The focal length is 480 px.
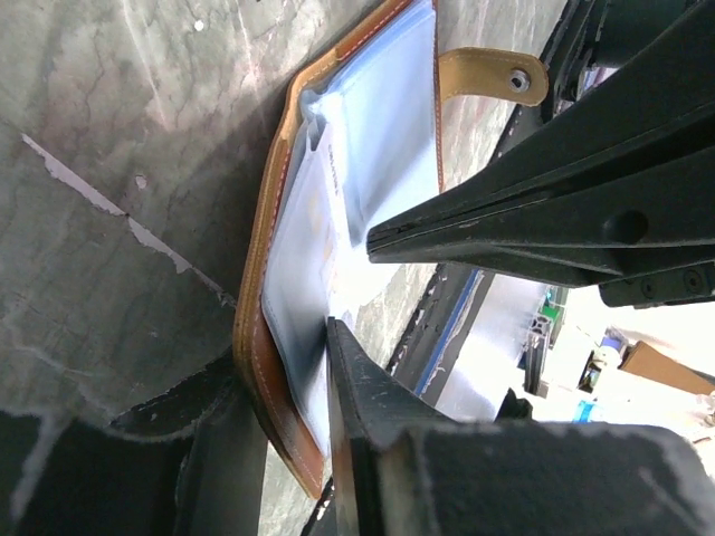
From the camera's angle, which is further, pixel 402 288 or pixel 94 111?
pixel 402 288

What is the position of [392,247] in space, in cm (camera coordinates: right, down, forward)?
(1.1, -0.7, 16.2)

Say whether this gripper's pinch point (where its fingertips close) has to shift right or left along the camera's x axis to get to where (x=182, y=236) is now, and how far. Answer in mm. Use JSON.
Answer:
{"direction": "left", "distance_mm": 26}

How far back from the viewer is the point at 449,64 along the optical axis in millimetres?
200

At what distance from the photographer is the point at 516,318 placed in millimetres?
608

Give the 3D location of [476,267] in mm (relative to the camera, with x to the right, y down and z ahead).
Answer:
(42, 0, 174)

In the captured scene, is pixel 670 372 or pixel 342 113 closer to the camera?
pixel 342 113

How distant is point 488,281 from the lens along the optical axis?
1.305 ft

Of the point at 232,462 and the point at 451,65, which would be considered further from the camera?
the point at 451,65

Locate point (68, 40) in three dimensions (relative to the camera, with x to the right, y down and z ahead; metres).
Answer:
(-0.051, -0.040, 0.081)

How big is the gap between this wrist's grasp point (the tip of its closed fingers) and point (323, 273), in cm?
1.8

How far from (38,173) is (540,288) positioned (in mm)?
711

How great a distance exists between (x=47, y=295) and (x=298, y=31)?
92mm

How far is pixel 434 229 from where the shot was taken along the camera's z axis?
0.153 meters

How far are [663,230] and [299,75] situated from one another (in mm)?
97

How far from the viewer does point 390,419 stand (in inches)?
2.92

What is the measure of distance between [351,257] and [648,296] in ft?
0.311

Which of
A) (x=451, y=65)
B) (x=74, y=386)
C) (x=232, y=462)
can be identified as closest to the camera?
(x=232, y=462)

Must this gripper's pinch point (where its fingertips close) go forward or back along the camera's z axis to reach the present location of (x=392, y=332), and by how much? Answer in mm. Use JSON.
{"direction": "forward", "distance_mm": 116}

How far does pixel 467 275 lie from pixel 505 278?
0.432ft

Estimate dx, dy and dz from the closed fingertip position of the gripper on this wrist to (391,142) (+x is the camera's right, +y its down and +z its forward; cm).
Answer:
(3.0, -6.4, 2.9)

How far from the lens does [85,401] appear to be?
4.22 inches

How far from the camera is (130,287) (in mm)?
108

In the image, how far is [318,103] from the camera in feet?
0.435

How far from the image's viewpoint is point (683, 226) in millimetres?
108

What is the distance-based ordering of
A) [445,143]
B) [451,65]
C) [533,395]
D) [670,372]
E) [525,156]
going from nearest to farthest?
[525,156] → [451,65] → [445,143] → [533,395] → [670,372]
